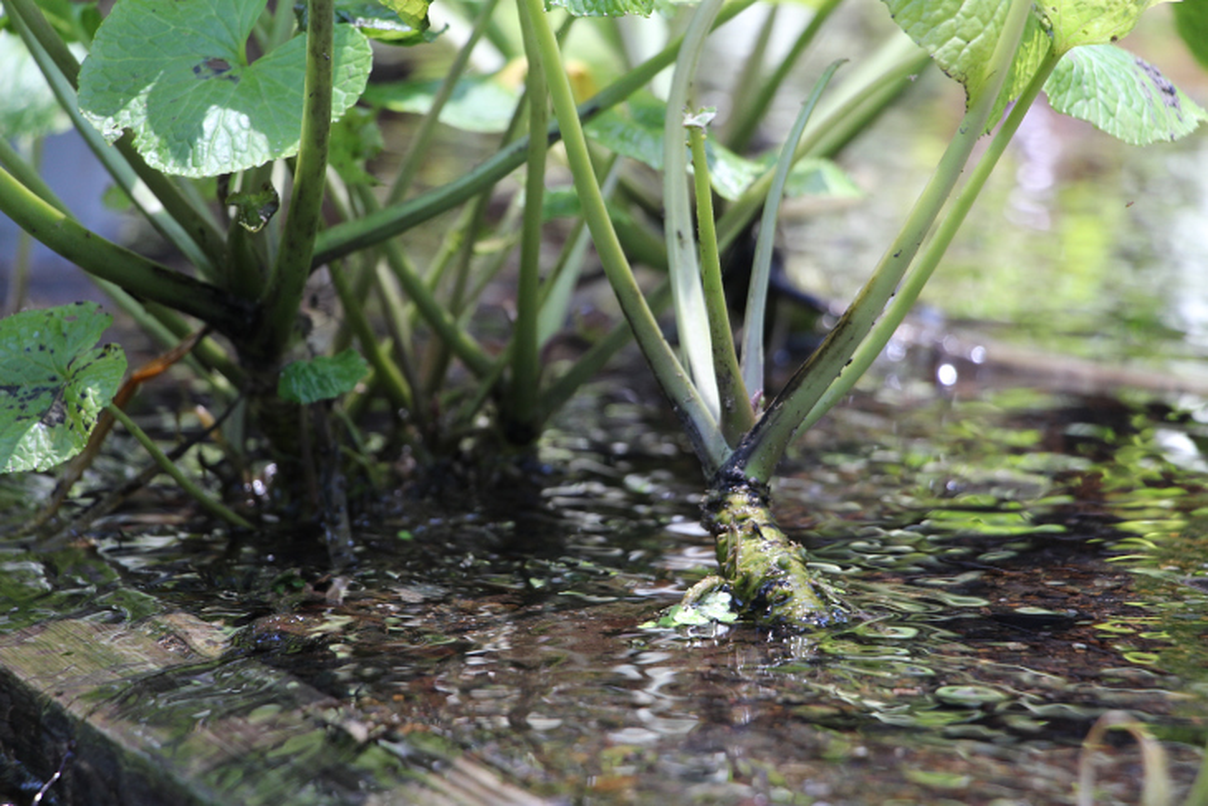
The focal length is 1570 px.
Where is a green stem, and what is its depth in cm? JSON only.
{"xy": [930, 250], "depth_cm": 76.0}
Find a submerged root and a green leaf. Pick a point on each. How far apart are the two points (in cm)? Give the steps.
Submerged root: pixel (762, 563), depth ≈ 74.5 cm
Green leaf: pixel (649, 148), depth ≈ 90.6 cm
Difference in the image plane ≈ 22.8 cm
Depth difference = 90.6 - 74.5 = 16.1 cm
Straight-line distance = √(difference in the image plane² + depth difference²) = √(22.8² + 16.1²) = 27.9 cm
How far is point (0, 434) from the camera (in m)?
0.771
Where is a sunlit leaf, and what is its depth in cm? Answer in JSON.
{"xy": [1121, 95], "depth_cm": 79.0}
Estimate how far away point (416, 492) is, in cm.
99.4
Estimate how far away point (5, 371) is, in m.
0.794
